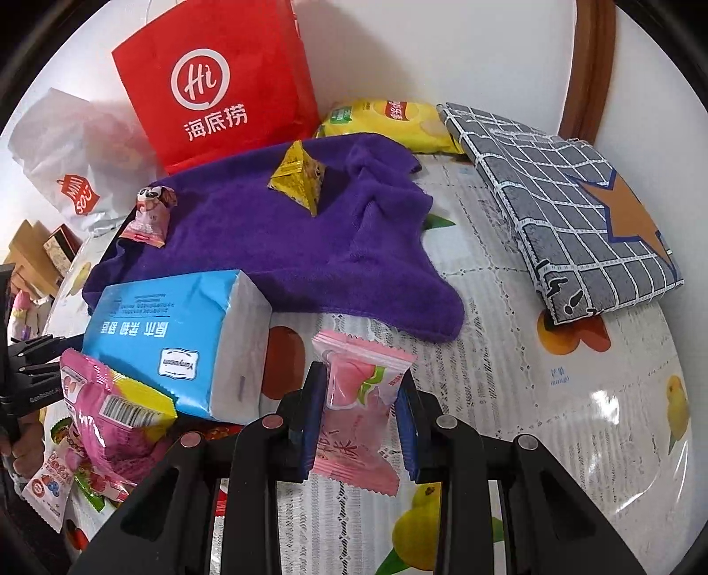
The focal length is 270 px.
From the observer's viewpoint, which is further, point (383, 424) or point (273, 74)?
point (273, 74)

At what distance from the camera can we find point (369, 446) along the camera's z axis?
0.10 meters

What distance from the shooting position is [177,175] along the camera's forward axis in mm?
292

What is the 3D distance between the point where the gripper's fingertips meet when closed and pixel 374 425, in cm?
2.9

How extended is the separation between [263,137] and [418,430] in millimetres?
333

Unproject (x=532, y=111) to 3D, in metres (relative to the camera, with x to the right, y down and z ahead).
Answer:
(0.301, -0.331, 0.316)

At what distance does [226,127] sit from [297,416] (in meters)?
0.33

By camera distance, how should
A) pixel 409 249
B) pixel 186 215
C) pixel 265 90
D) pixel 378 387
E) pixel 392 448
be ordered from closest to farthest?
pixel 378 387 < pixel 392 448 < pixel 409 249 < pixel 265 90 < pixel 186 215

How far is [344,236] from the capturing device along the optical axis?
8.09 inches

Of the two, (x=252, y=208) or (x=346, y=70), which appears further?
(x=346, y=70)

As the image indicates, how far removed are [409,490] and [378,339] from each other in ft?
0.32

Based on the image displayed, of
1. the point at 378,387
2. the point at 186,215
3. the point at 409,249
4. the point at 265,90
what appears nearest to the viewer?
the point at 378,387

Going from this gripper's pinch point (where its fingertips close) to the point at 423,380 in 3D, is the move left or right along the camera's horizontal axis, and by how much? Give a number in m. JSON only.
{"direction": "right", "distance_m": 0.038}

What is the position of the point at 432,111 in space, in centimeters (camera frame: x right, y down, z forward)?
(10.0, -25.9, 29.7)

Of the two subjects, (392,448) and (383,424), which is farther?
(392,448)

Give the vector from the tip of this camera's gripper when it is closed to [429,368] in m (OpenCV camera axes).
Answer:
(0.042, 0.005, 0.033)

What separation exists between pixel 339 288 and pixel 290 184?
0.461ft

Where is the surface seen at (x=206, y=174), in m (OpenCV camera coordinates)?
(-0.202, -0.168, 0.294)

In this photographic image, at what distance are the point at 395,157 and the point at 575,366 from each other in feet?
0.81

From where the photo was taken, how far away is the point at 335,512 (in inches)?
4.72

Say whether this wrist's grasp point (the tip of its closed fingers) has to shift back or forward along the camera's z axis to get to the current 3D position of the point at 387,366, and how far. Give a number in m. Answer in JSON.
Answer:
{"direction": "back", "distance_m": 0.026}

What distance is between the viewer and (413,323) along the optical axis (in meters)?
0.17

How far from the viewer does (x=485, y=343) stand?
0.543 ft

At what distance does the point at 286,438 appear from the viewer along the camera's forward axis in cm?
7.3

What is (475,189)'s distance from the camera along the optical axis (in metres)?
0.25

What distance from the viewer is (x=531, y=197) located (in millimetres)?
192

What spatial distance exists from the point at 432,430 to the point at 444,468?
1.3cm
